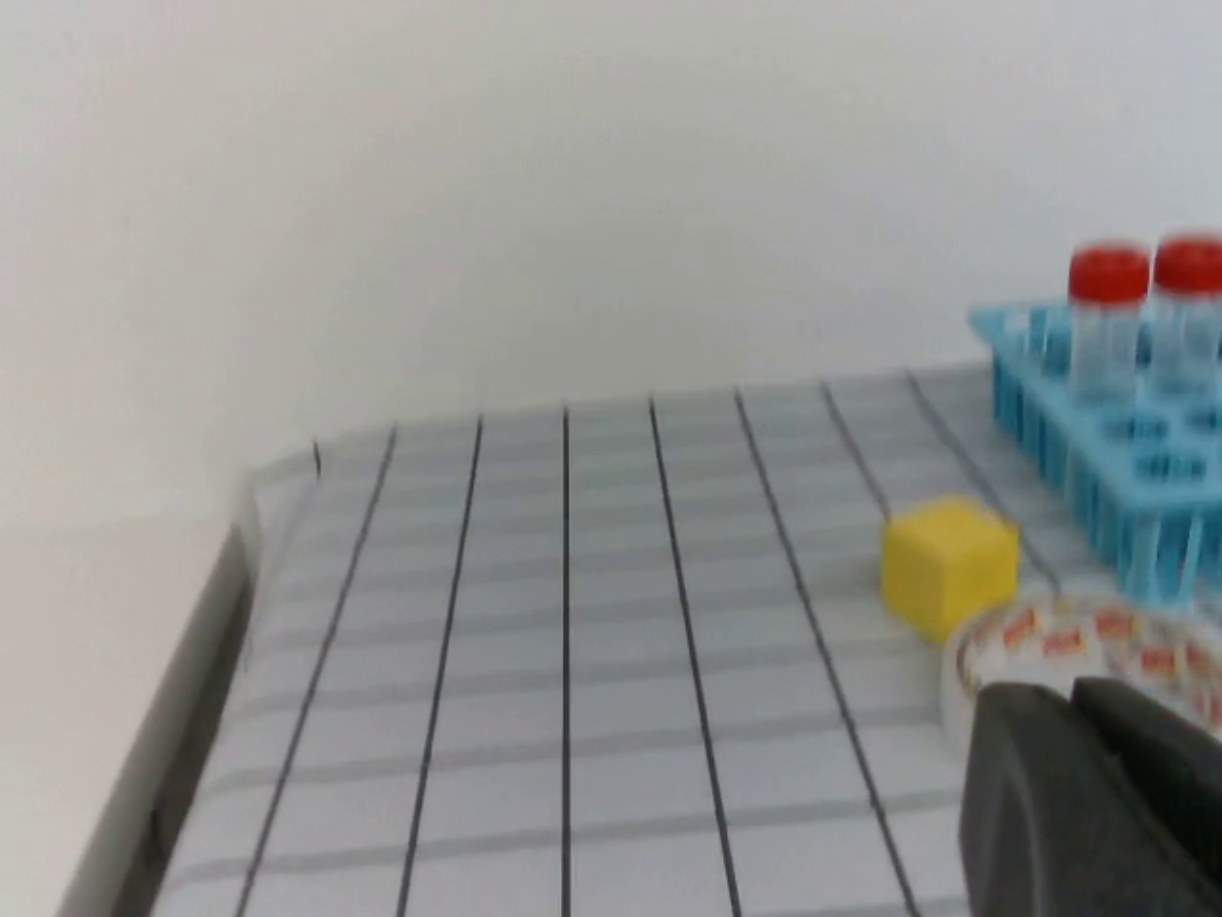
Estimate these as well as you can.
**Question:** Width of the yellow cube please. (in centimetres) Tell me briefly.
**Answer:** Around 5.7 cm across.

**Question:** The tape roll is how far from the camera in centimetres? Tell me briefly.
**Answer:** It's 43.2 cm away.

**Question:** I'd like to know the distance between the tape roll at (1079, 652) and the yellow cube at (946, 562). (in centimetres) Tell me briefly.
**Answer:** approx 6.1 cm

